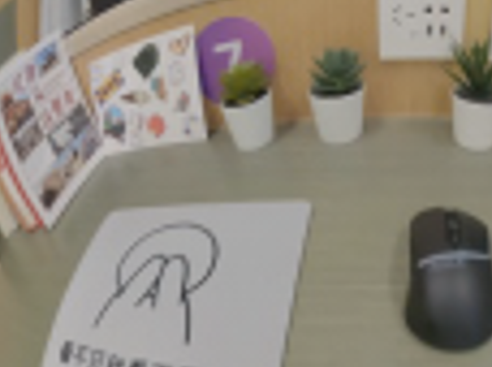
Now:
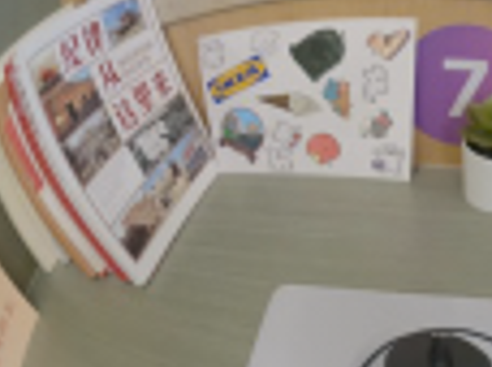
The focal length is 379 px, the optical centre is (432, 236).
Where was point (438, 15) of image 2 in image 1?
[204, 17]
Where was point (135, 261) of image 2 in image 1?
[47, 211]
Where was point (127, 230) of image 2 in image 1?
[43, 191]
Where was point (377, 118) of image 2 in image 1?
[180, 97]
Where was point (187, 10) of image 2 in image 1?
[82, 47]
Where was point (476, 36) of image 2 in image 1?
[229, 24]
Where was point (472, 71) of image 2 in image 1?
[232, 49]
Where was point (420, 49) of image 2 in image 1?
[199, 43]
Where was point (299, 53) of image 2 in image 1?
[137, 63]
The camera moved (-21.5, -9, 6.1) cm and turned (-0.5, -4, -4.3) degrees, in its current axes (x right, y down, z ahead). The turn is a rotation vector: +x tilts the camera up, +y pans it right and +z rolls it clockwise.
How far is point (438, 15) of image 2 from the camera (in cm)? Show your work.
Match in image 1: (204, 17)
Lens distortion: too large to triangulate
Depth ~ 25.7 cm
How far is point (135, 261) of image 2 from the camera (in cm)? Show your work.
Match in image 1: (47, 211)
Lens distortion: too large to triangulate
Depth ~ 23.9 cm
